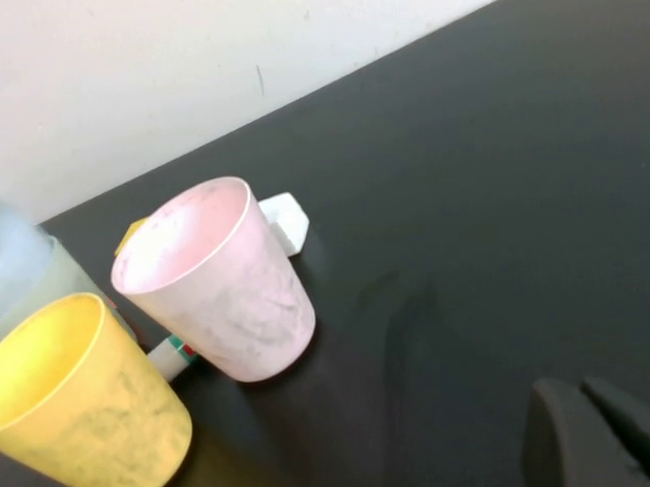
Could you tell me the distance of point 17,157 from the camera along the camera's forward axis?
1.709ft

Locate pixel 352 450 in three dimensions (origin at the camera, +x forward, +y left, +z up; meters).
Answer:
(0.230, -0.010, -0.076)

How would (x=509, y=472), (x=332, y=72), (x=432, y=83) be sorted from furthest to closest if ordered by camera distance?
(x=332, y=72) → (x=432, y=83) → (x=509, y=472)

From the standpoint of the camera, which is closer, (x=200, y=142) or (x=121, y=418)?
(x=121, y=418)

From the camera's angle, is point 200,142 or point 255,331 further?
point 200,142

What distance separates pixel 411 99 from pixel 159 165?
0.233m

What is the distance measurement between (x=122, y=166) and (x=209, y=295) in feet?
1.085

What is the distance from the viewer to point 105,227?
47.5 cm

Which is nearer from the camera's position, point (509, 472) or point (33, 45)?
point (509, 472)

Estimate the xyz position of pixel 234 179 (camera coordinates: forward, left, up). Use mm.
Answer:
(263, 38, 27)

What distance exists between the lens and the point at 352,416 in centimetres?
24.1

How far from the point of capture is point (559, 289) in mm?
239

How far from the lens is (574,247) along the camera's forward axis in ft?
0.822

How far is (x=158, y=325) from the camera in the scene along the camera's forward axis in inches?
13.59

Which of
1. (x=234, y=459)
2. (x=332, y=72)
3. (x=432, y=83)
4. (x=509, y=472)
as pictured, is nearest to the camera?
(x=509, y=472)

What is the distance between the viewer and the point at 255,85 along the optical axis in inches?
18.98

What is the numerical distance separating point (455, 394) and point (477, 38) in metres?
0.268

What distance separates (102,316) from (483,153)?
200mm

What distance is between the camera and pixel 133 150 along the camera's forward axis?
1.693 ft

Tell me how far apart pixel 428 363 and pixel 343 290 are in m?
0.066

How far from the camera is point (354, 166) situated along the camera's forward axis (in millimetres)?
370

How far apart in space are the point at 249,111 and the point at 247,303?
28.3 cm

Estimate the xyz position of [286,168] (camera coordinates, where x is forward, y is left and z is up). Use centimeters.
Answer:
(40.8, 2.5, 4.9)
